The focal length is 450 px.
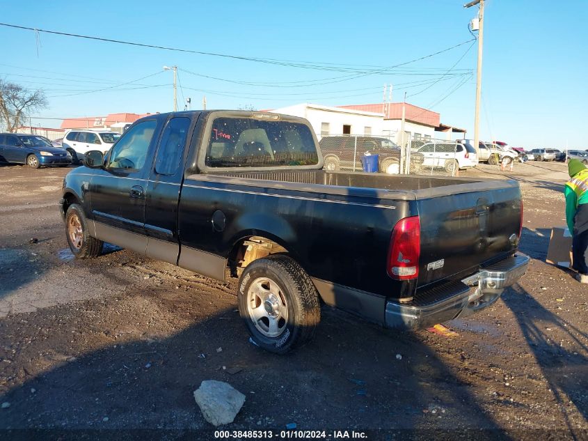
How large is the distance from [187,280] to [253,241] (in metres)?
1.99

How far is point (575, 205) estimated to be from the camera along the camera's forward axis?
5816 mm

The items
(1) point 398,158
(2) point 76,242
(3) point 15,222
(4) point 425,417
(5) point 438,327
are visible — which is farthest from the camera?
(1) point 398,158

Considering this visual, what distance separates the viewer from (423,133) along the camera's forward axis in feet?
135

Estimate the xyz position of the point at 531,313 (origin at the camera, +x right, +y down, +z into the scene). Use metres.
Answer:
(2.59, 1.01, 4.86)

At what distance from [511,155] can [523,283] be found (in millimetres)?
34308

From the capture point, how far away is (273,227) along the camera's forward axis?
352 centimetres

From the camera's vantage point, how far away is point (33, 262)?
6266 mm

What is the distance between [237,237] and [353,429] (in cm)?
177

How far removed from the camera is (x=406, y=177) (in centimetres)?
513

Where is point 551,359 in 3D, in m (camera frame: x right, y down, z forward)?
(2.21, 1.19, 3.83)

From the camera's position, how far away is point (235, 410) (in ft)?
9.34

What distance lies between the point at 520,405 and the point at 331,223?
1831 mm

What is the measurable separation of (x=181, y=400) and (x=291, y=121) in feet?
11.1

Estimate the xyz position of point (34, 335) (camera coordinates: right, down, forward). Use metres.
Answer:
(-2.34, 1.04, 4.02)

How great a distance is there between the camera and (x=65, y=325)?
4.24 m

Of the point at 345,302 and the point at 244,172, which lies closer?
the point at 345,302

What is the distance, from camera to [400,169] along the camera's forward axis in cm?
1577

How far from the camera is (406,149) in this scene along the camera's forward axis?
17.0 m

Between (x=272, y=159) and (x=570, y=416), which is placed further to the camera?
(x=272, y=159)

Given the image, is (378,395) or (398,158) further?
(398,158)

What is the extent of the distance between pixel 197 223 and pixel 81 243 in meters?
2.91

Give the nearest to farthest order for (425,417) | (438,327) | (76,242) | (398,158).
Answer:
(425,417) → (438,327) → (76,242) → (398,158)
